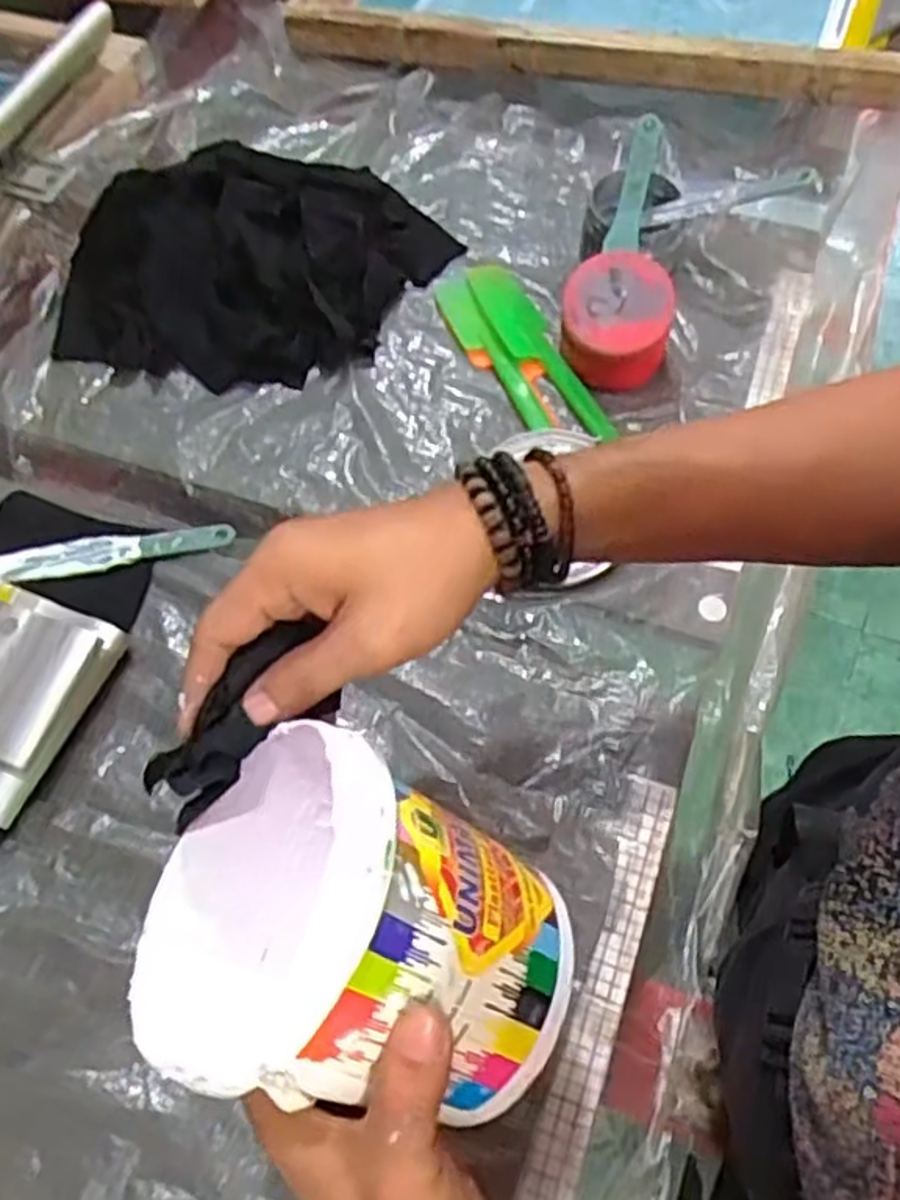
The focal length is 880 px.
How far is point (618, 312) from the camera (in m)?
0.70
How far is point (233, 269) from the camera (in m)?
0.77
